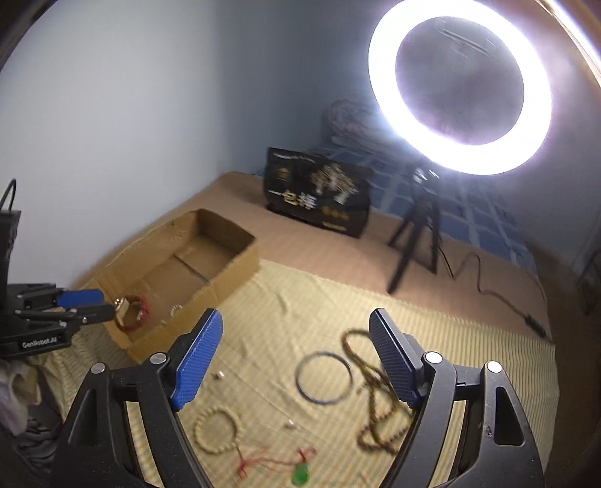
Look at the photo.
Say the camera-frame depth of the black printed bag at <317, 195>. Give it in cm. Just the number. 46
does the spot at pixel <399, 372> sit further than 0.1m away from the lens nope
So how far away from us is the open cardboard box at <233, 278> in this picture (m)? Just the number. 0.32
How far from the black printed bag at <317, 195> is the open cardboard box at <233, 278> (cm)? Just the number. 24
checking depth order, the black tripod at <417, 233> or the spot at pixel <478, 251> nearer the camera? black tripod at <417, 233>
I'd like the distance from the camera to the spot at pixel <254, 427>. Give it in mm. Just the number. 196
